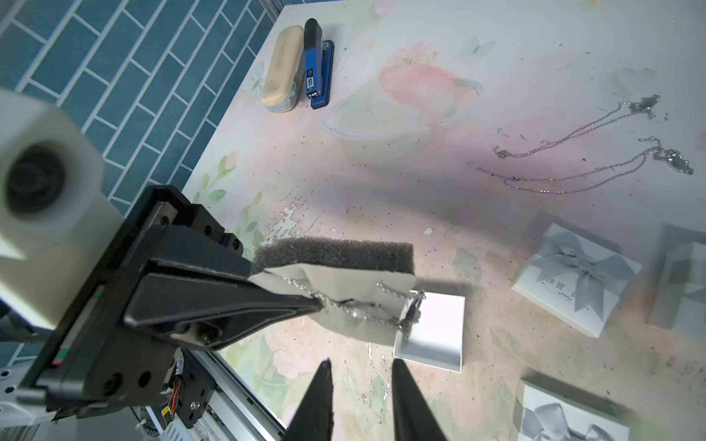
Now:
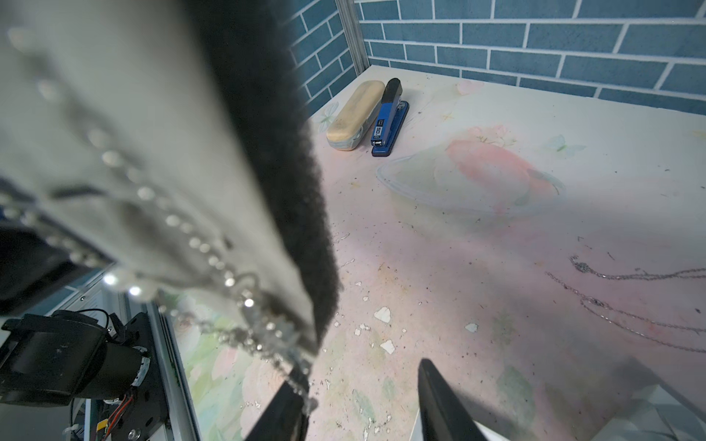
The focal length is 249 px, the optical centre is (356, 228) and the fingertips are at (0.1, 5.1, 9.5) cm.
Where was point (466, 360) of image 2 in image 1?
[428, 257]
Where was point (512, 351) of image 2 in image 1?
[460, 238]
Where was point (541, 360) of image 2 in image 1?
[481, 236]
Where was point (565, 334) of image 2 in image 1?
[495, 211]
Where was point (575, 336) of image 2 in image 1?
[502, 209]
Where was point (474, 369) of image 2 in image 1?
[435, 260]
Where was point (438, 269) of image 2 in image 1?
[394, 194]
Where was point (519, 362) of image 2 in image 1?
[466, 243]
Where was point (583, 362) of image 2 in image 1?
[510, 226]
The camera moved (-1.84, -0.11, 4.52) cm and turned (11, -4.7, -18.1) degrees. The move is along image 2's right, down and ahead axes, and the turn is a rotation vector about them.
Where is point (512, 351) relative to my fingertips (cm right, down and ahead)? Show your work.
Same point in image 1: (460, 238)
Lens distortion: small
With the camera's turn undone = (460, 238) rotated by (-11, 4.7, 18.1) degrees = (473, 326)
Disparity in x = 473 - 512 = -39 px
Pixels from centre = 473 - 356 = 117 px
Depth = (focal length * move right - pixels from centre * move ahead) / disparity = (249 * (-1.84) - 117 * 4.52) / (-39) = (-458.16 - 528.84) / (-39) = -987 / (-39) = 25.3 cm
Right of the camera ≈ 15.9 cm
Down from the camera ≈ 11.7 cm
Offset = (right, down, depth) - fingertips = (15.9, 11.7, 25.3) - (0.1, 5.1, 9.5) = (15.8, 6.6, 15.8) cm
Between the fingers? no
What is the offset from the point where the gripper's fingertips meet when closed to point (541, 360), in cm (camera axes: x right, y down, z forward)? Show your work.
Same point in image 1: (481, 236)
Lens distortion: small
With the camera's turn undone = (481, 236) rotated by (-11, 4.7, 18.1) degrees = (496, 331)
Disparity in x = 496 - 541 = -45 px
Pixels from centre = 496 - 356 = 140 px
Depth = (focal length * move right - pixels from centre * move ahead) / disparity = (249 * (-1.84) - 140 * 4.52) / (-45) = (-458.16 - 632.8) / (-45) = -1090.96 / (-45) = 24.2 cm
Right of the camera ≈ 18.0 cm
Down from the camera ≈ 12.0 cm
Offset = (right, down, depth) - fingertips = (18.0, 12.0, 24.2) - (0.1, 5.1, 9.5) = (17.9, 6.9, 14.7) cm
Between the fingers? no
